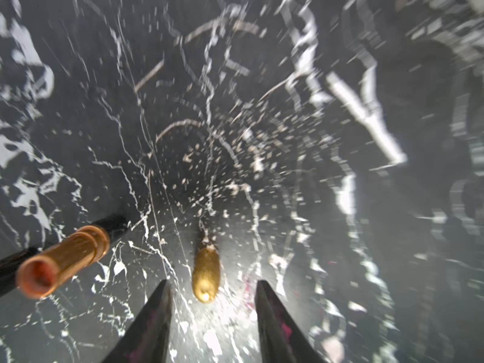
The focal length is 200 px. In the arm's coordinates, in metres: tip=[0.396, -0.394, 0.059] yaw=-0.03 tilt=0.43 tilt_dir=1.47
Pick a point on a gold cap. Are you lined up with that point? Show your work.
Gold cap: pixel (206, 276)
Spot straight below the gripper: (214, 254)
Gap right in the picture ≈ -0.005 m
Gap up in the picture ≈ -0.004 m
Picture right, in the arm's axes = (cos(yaw), sin(yaw)) = (cos(-0.03), sin(-0.03)) = (1.000, -0.030)
Picture up, in the arm's axes = (-sin(yaw), cos(yaw)) = (0.030, 1.000)
Move = gap right × picture right + gap up × picture up = -0.005 × (1.000, -0.030) + (-0.004) × (0.030, 1.000) = (-0.005, -0.004) m
New position = tip + move = (0.396, -0.394) + (-0.005, -0.004) = (0.391, -0.398) m
Distance to move = √((-0.005)² + (-0.004)²) = 0.006 m
Lined up (within 0.02 m)? 0.006 < 0.02, so yes
